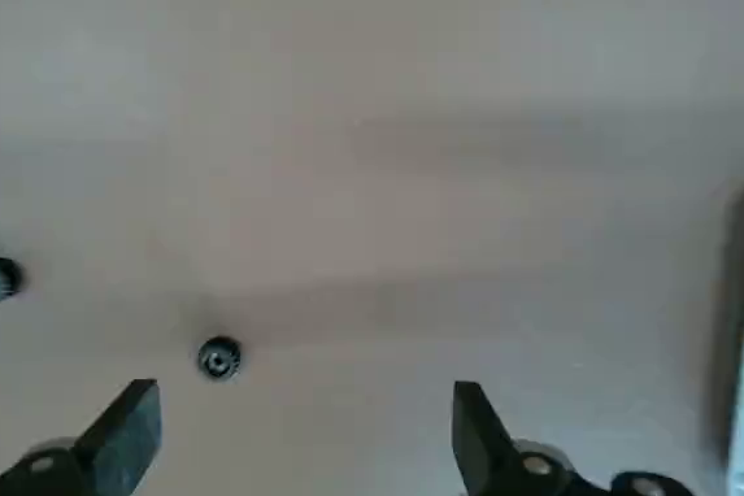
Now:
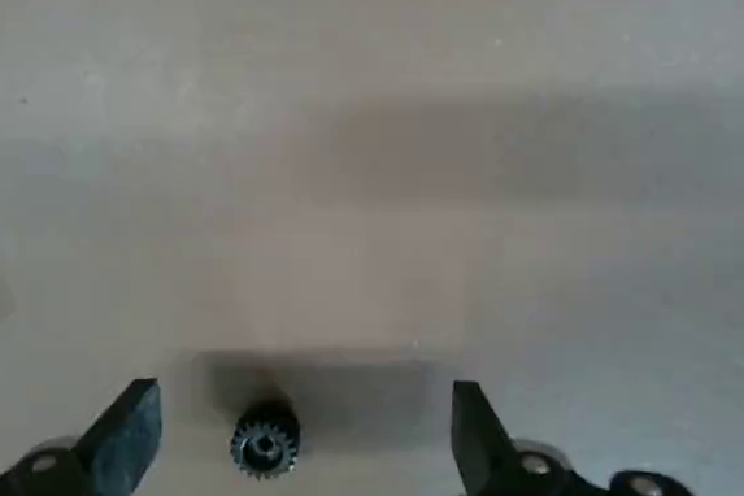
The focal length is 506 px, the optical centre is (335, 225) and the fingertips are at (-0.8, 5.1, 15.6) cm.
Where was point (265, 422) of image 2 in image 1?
[219, 345]
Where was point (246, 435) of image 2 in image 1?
[206, 354]
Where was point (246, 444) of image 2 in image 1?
[205, 361]
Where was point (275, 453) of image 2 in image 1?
[224, 367]
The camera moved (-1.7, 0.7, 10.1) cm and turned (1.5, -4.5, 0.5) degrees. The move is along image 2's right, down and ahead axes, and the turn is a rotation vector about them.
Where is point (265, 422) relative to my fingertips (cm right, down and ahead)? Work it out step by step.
In image 1: (219, 345)
Lens distortion: small
Without the rotation = (219, 345) rotated by (-1.5, 4.5, -0.5) degrees = (261, 358)
Disparity in y = 358 - 422 = -64 px
Pixels from centre = 358 - 225 = 133 px
Depth = (focal length · move down - pixels from centre · move ahead) / disparity = (506 · 0.7 - 133 · 10.1) / (-64) = (354.2 - 1343.3) / (-64) = -989.1 / (-64) = 15.5 cm
Right of the camera = (x - centre x) · depth / focal length = (265 - 335) · 15.5 / 506 = -2.1 cm
Down from the camera = (y - centre y) · depth / focal length = (422 - 225) · 15.5 / 506 = 6.0 cm
From the fingertips = (right, down, depth) - fingertips = (-2.1, 6.0, 15.5) - (-0.8, 5.1, 15.6) = (-1.3, 0.9, -0.1) cm
Between the fingers? yes
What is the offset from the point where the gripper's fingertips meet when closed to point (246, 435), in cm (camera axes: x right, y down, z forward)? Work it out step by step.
In image 1: (206, 354)
Lens distortion: small
Without the rotation = (206, 354) rotated by (-1.5, 4.5, -0.5) degrees = (248, 367)
Disparity in y = 367 - 435 = -68 px
Pixels from centre = 367 - 225 = 142 px
Depth = (focal length · move down - pixels from centre · move ahead) / disparity = (506 · 0.7 - 142 · 10.1) / (-68) = (354.2 - 1434.2) / (-68) = -1080 / (-68) = 15.9 cm
Right of the camera = (x - centre x) · depth / focal length = (246 - 335) · 15.9 / 506 = -2.8 cm
Down from the camera = (y - centre y) · depth / focal length = (435 - 225) · 15.9 / 506 = 6.6 cm
From the fingertips = (right, down, depth) - fingertips = (-2.8, 6.6, 15.9) - (-0.8, 5.1, 15.6) = (-2.0, 1.5, 0.3) cm
Between the fingers? maybe
